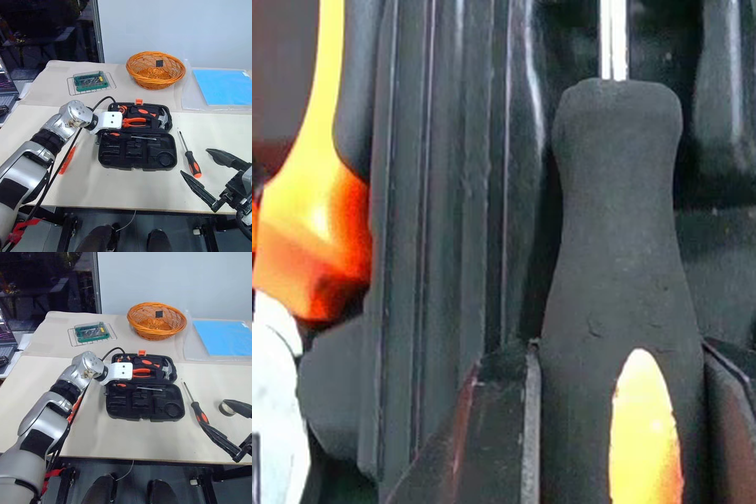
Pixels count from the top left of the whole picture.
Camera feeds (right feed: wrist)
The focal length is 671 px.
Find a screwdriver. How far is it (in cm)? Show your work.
Pixel: (626, 428)
Opposite edges: (545, 318), (695, 318)
Apparent span = 695 - 545 = 150 px
True span ≈ 1.8 cm
Distance from the camera = focal length · true span / apparent span = 671 · 1.8 / 150 = 8.1 cm
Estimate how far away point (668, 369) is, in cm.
7.7
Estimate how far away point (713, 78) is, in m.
0.10
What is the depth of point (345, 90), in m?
0.10
